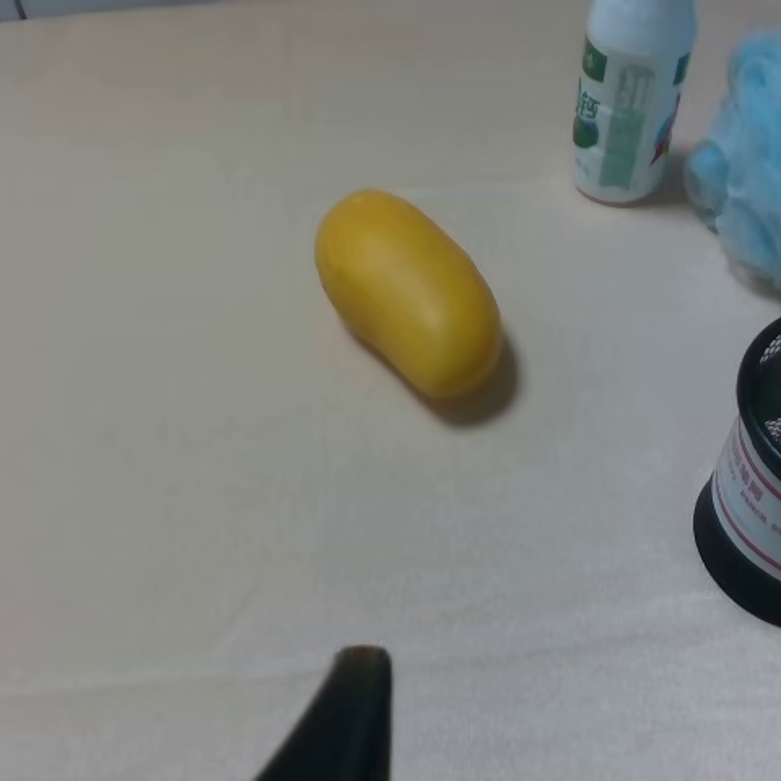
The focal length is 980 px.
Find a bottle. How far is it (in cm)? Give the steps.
Location: (640, 41)
Edges: (577, 92), (677, 105)
Span in the image = sqrt((677 - 577)**2 + (105 - 92)**2) = 101 px
Actual span ~ 4.8 cm
Depth = focal length * actual span / span in the image = 980 * 4.8 / 101 = 46.6 cm
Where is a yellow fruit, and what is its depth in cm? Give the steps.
Location: (405, 288)
Edges: (329, 212), (489, 372)
Span in the image = sqrt((489 - 329)**2 + (372 - 212)**2) = 226 px
Actual span ~ 10.5 cm
Depth = focal length * actual span / span in the image = 980 * 10.5 / 226 = 45.5 cm
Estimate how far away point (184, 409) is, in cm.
44.3
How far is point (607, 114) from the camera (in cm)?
47.6
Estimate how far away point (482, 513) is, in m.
0.41
